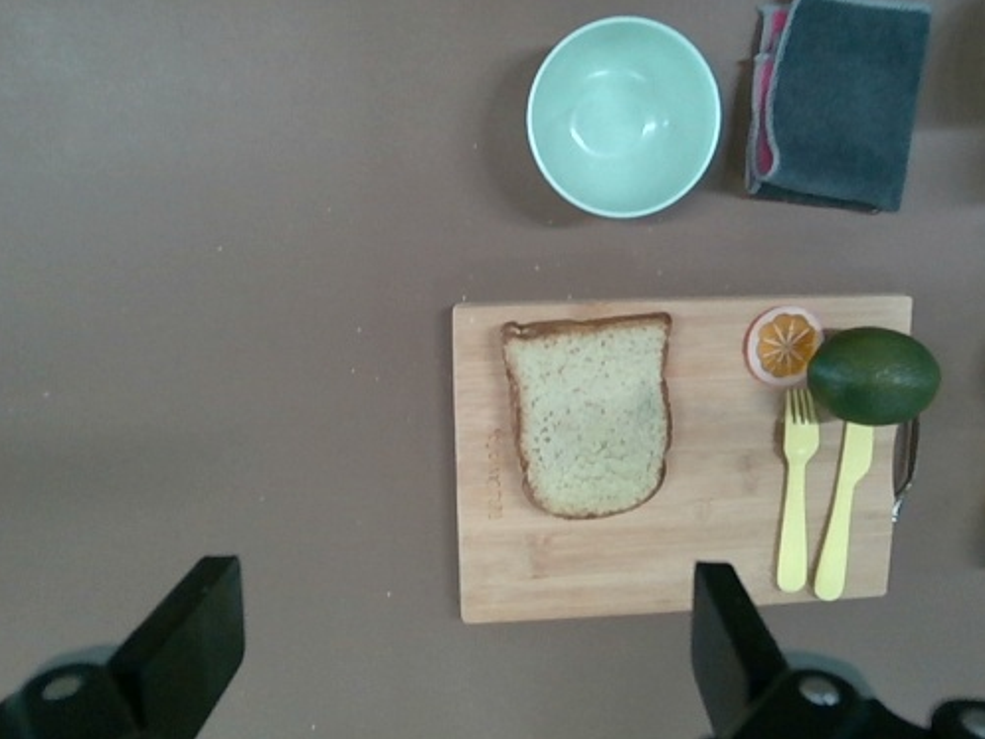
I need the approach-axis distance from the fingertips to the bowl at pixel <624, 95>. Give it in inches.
14

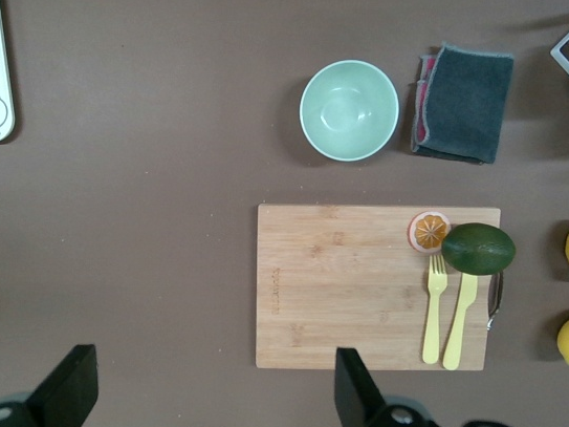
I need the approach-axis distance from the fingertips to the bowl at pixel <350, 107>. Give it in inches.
15

